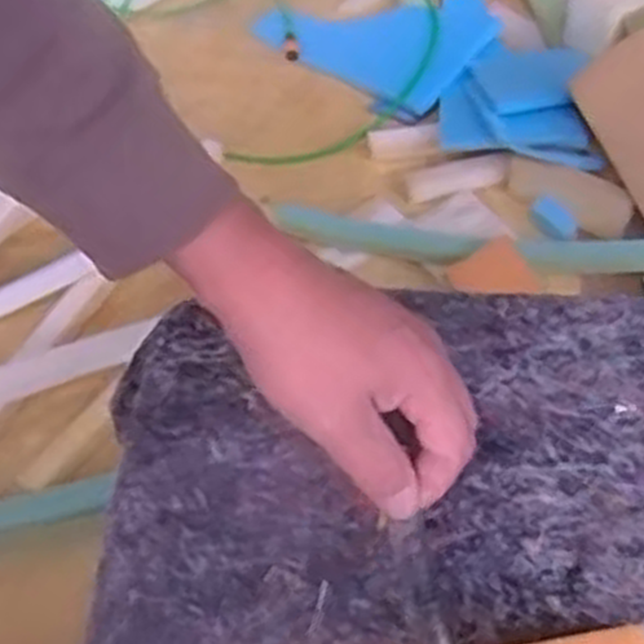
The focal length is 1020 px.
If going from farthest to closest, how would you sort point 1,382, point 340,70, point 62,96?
point 340,70 > point 1,382 > point 62,96

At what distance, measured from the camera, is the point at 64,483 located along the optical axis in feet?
4.312

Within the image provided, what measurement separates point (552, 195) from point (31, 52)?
1156 mm

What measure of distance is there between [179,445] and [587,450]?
22.4 centimetres

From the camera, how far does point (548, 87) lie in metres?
1.522

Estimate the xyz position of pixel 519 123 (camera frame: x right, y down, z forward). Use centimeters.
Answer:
(30.2, -30.5, 152.4)

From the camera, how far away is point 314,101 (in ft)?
5.639

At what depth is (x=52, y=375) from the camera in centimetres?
135.1

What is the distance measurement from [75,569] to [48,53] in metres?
0.985

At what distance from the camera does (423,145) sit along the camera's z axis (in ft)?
5.215

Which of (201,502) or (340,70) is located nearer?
(201,502)

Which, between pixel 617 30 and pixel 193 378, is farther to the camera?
pixel 617 30

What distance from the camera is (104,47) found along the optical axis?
1.413 ft

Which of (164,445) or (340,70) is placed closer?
(164,445)

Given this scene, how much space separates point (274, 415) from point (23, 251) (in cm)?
106.2

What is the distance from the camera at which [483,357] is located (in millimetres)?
590

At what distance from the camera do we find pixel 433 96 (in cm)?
163.1

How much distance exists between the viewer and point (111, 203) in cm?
44.7

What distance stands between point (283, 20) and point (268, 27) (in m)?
0.032

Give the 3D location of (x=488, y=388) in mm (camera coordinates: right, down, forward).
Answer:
(96, 38, 576)

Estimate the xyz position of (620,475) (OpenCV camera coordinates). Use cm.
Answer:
(15.9, 8.2, 52.8)

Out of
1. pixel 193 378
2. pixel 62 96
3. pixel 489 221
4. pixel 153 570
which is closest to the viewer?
pixel 62 96

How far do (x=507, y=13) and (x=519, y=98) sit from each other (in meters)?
0.383
